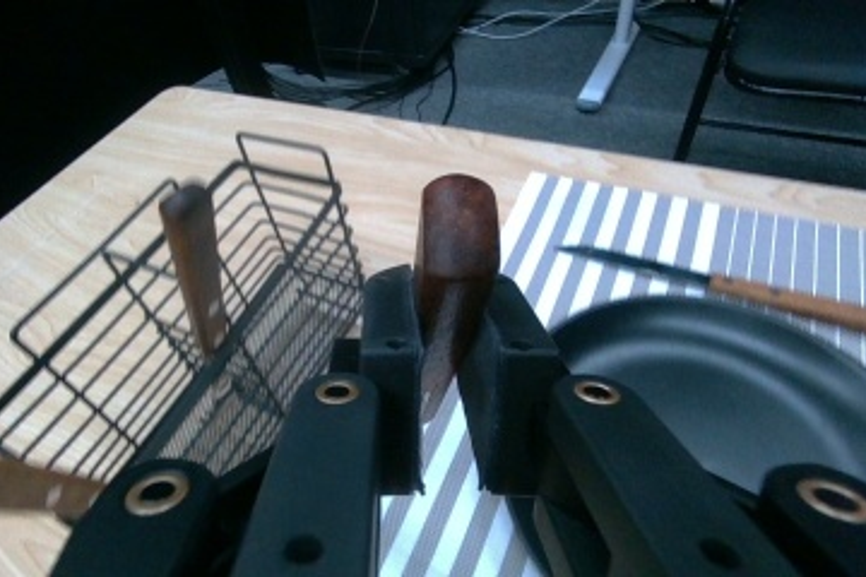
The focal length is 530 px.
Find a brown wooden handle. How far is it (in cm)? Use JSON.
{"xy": [184, 207], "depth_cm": 16.0}
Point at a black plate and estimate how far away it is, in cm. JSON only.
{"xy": [758, 393], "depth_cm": 30.0}
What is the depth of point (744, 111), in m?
1.39
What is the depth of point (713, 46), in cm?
89.9
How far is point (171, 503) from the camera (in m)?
0.05
